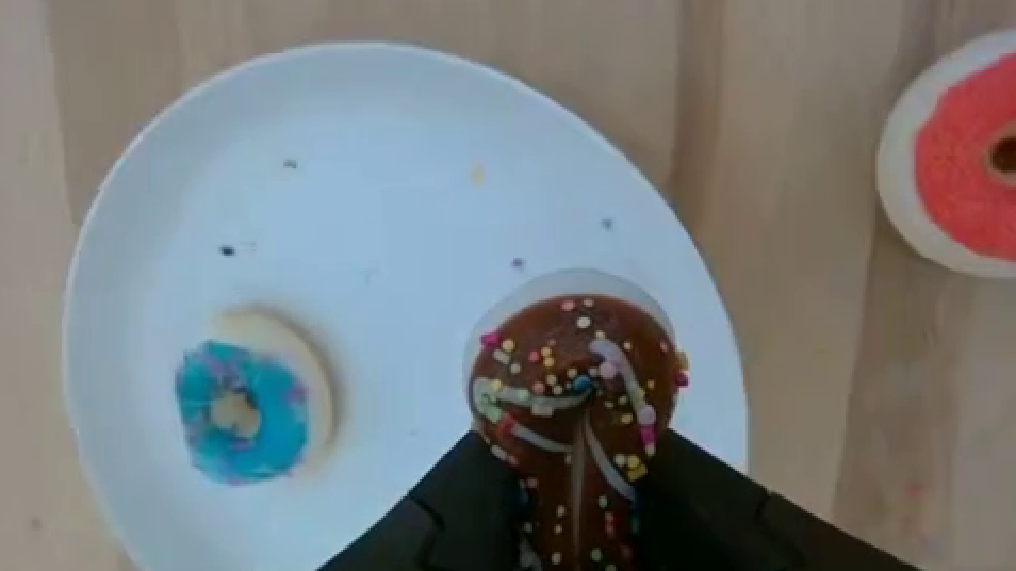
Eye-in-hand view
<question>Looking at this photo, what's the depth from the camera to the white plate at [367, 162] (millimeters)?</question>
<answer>Its depth is about 183 millimeters.</answer>
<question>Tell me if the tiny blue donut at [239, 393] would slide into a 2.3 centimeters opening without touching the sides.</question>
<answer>Nope.</answer>
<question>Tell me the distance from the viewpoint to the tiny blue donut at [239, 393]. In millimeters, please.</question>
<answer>I'd estimate 191 millimeters.</answer>
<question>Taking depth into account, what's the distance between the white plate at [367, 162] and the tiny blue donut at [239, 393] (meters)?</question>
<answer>Just about 0.073 meters.</answer>
